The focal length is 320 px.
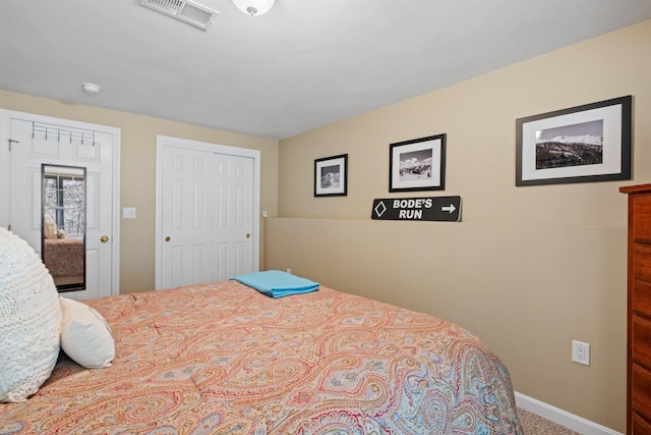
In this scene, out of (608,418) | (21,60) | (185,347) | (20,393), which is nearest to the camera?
(20,393)

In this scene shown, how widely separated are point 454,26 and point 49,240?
3849 mm

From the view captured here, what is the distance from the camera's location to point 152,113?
3428mm

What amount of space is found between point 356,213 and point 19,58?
2.98 metres

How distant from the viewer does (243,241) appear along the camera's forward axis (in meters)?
4.36

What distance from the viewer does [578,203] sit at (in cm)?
196

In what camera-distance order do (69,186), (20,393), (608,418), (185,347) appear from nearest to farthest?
(20,393) → (185,347) → (608,418) → (69,186)

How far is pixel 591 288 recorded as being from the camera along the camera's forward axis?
183 cm

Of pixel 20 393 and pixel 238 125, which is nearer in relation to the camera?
pixel 20 393

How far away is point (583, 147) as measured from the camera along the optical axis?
194 centimetres

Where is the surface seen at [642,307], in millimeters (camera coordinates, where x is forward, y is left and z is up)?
(1351, -1357, -383)

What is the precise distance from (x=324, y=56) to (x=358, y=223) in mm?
1594

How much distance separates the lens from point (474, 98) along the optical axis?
2459 mm

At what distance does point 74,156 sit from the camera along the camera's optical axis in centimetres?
314

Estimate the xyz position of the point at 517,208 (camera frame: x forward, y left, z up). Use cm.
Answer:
(222, -135, 6)

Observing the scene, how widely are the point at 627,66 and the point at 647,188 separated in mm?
989

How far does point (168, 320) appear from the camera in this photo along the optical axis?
1585 millimetres

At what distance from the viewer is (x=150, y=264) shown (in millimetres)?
3600

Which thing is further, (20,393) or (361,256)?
(361,256)

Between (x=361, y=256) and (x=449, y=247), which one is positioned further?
(x=361, y=256)

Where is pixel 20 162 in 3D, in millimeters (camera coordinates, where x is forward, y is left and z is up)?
(2889, 2790, 503)

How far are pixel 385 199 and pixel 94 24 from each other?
2.52 meters

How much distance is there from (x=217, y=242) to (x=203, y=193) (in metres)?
0.67
